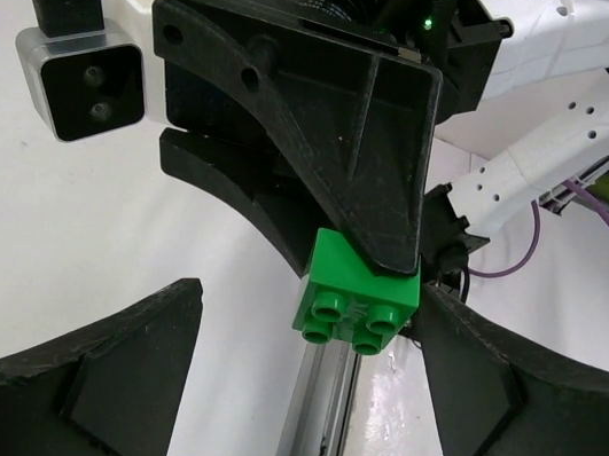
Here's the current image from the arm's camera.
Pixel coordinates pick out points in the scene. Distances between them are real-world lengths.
What's the spatial distance between the point at [205, 290] and the point at [98, 198]? Answer in a sentence. The distance from the point at [205, 290] to the point at [98, 198] is 0.169 m.
farther from camera: the point at [323, 254] or the point at [205, 290]? Answer in a sentence. Ranking the point at [323, 254] and the point at [205, 290] by depth, the farther comes out as the point at [205, 290].
How distant is the point at [34, 283] from the point at [548, 253]? Answer in a sentence. Taking depth into account, the point at [548, 253] and the point at [34, 283] are 0.724 m apart.
Does the point at [466, 395] lie beyond 0.05 m of the camera? Yes
